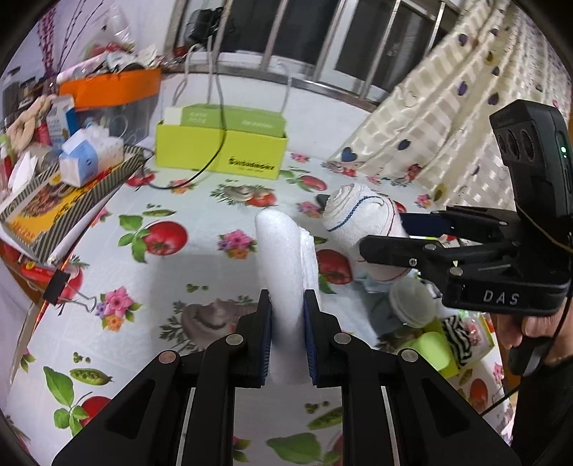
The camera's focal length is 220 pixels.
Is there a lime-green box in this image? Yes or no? Yes.
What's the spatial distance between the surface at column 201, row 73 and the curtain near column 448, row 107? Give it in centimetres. 67.9
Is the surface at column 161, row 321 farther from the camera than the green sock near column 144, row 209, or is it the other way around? Can't see any green sock.
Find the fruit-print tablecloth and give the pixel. column 161, row 293
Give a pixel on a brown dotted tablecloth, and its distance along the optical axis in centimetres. Not found.
